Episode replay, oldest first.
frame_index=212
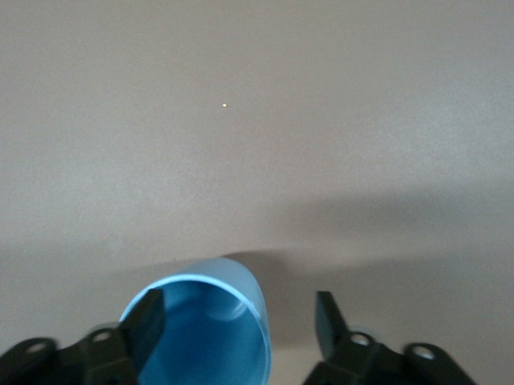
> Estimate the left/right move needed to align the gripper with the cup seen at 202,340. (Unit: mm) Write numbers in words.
thirty-one millimetres left
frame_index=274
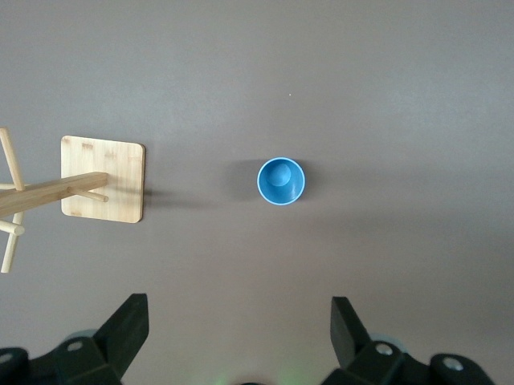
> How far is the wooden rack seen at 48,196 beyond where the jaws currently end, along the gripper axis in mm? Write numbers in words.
two hundred seventy-five millimetres
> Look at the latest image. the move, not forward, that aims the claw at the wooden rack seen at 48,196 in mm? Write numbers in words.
two hundred eighty-eight millimetres left, thirty-seven millimetres up
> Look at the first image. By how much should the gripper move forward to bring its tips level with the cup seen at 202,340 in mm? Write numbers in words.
fifty-five millimetres
